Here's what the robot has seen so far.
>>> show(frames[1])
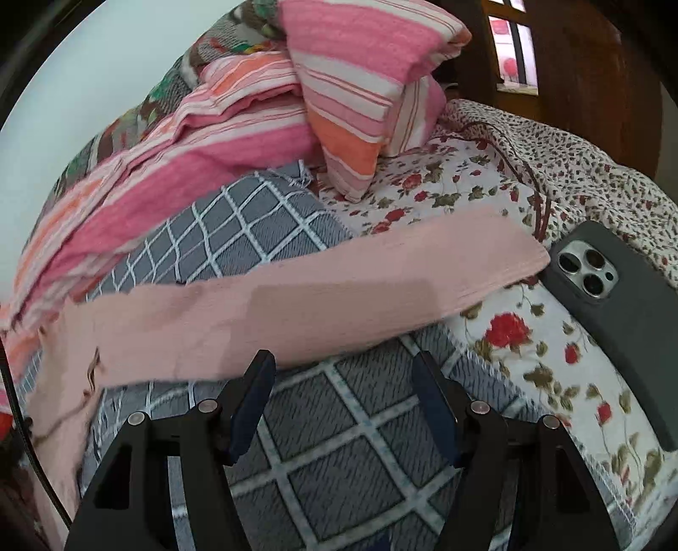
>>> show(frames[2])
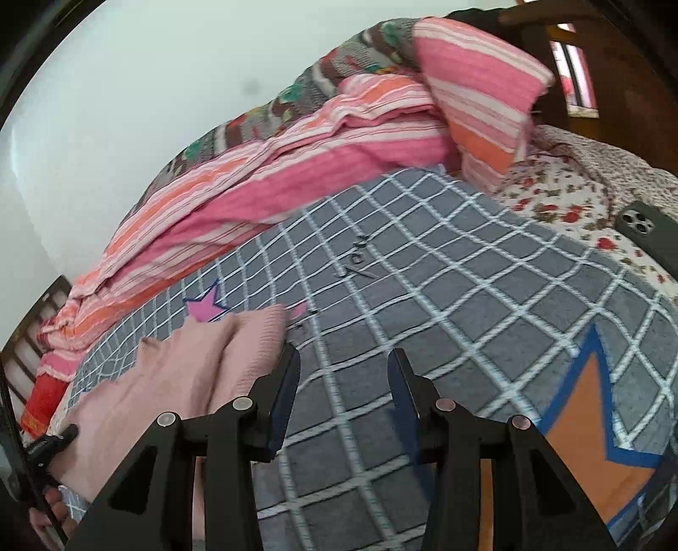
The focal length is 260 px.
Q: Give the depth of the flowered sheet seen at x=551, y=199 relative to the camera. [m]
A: 0.221 metres
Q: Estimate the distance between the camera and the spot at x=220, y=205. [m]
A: 0.405 metres
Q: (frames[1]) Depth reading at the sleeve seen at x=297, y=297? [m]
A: 0.153 metres
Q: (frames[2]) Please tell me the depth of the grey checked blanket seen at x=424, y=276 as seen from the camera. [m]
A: 0.216 metres
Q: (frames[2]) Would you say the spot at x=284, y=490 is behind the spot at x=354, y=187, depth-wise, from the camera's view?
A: No
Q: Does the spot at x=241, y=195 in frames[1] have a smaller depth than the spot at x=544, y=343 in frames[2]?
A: No
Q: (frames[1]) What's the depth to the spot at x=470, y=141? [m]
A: 0.244 metres
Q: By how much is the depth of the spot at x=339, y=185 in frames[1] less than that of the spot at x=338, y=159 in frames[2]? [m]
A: 0.126 metres
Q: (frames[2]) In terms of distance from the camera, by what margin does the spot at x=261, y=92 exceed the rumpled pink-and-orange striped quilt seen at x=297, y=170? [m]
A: 0.092 metres
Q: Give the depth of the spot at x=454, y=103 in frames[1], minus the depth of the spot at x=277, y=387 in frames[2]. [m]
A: 0.180 metres
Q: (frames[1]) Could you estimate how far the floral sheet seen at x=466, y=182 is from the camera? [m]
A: 0.194 metres
